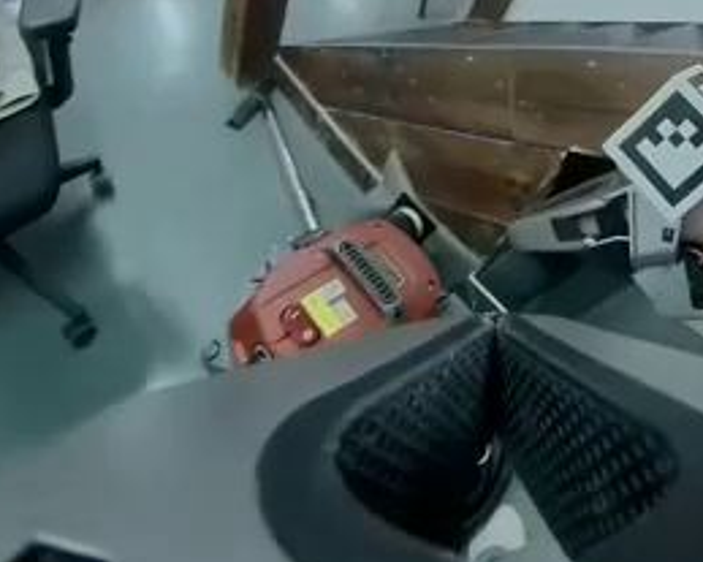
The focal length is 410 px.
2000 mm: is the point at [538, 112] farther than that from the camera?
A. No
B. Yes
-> A.
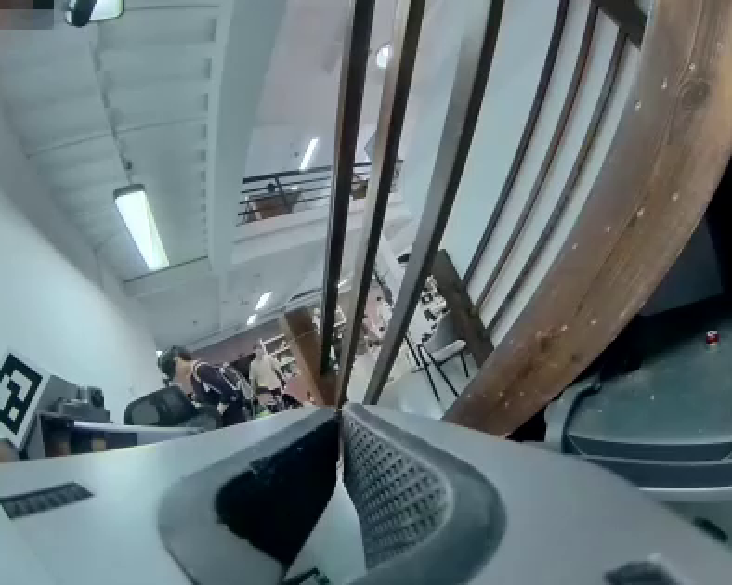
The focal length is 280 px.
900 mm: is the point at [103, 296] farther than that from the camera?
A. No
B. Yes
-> B.
